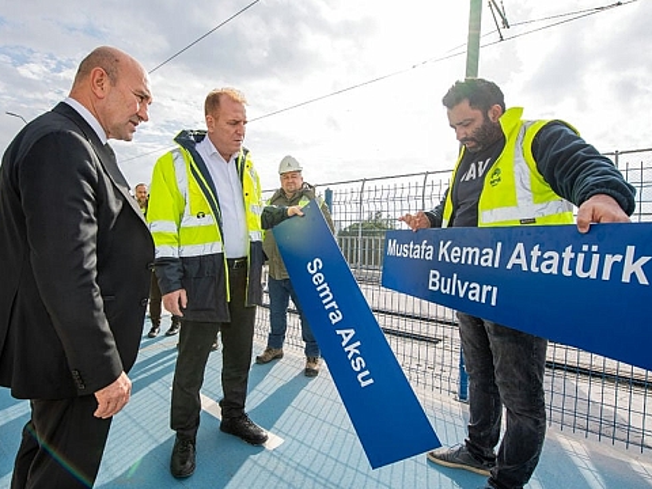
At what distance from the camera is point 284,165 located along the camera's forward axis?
13.5 feet

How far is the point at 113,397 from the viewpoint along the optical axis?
1147mm

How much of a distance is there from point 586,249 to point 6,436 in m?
3.20

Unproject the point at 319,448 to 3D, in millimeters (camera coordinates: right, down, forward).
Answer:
(-47, 1255, 2504)

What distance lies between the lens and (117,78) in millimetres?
1349

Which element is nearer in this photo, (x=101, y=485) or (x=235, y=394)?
(x=101, y=485)

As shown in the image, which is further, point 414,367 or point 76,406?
point 414,367

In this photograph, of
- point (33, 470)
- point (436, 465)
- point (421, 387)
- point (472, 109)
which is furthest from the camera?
point (421, 387)

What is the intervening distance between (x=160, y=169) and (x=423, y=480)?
7.27ft

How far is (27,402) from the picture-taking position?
9.31 feet

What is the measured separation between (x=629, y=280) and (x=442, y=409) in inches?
88.7

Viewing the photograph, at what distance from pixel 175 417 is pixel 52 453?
3.54ft

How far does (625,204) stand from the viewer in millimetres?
1300

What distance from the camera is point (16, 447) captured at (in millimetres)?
2238

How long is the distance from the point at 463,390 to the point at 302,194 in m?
2.21

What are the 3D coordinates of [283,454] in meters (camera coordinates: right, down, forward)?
(-0.26, 1.26, 2.42)

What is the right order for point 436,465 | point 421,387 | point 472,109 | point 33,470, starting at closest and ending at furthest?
point 33,470
point 472,109
point 436,465
point 421,387

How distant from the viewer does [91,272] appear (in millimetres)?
1089

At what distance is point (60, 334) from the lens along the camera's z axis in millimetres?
1056

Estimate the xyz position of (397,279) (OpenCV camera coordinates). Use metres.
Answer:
(0.40, 0.20, 2.41)

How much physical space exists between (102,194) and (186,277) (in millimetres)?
1006

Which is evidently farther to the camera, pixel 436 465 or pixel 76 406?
pixel 436 465

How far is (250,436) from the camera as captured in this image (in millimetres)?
2503
